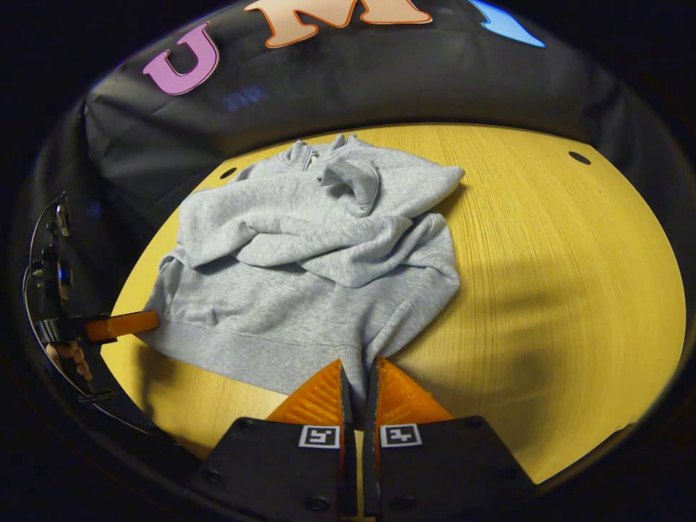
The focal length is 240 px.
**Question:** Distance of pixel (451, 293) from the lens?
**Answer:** Close to 183 millimetres.

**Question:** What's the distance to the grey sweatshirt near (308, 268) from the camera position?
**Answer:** I'd say 220 millimetres.

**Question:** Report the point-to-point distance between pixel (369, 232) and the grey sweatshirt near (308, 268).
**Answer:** About 70 millimetres, straight-line.

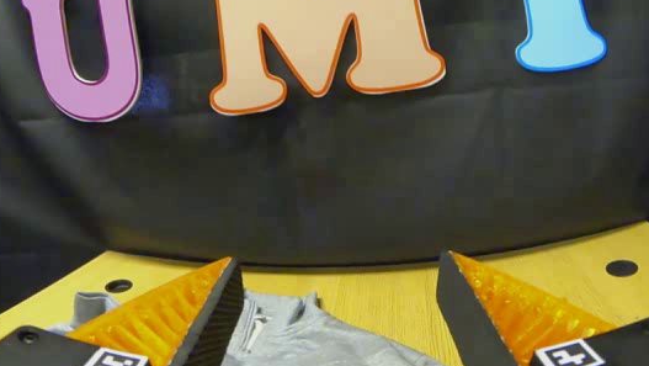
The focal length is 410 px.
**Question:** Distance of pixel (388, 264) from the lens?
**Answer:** Close to 687 millimetres.

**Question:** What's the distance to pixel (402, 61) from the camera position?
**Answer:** I'd say 523 millimetres.

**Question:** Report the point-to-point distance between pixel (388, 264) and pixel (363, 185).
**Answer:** About 199 millimetres, straight-line.

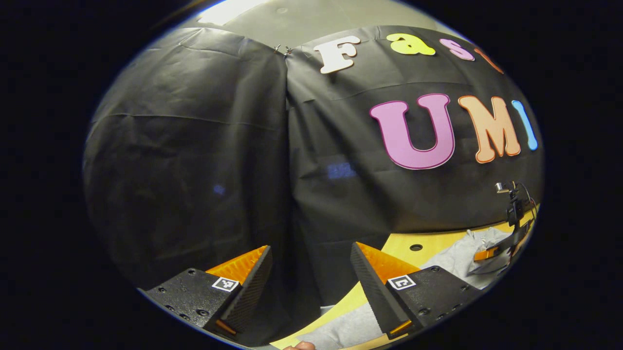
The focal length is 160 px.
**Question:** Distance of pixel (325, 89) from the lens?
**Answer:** Close to 630 millimetres.

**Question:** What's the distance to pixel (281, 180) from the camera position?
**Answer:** I'd say 615 millimetres.

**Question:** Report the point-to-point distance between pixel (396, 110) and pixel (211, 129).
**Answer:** About 652 millimetres, straight-line.

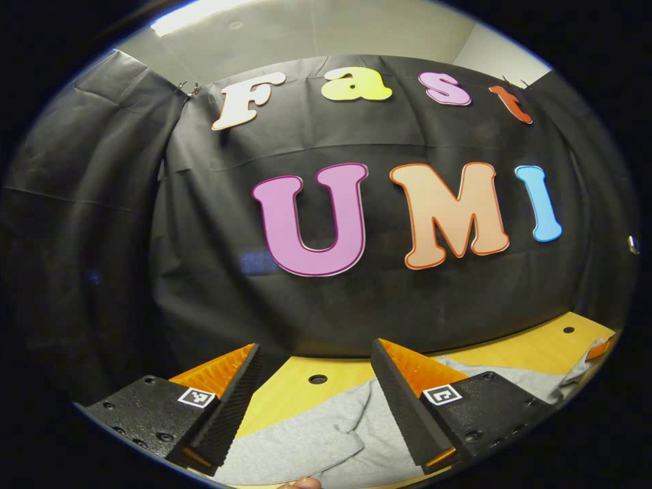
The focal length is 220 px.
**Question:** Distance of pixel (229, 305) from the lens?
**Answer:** Close to 600 millimetres.

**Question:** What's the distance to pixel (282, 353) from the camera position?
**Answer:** I'd say 599 millimetres.

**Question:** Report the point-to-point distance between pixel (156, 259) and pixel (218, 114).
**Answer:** About 652 millimetres, straight-line.

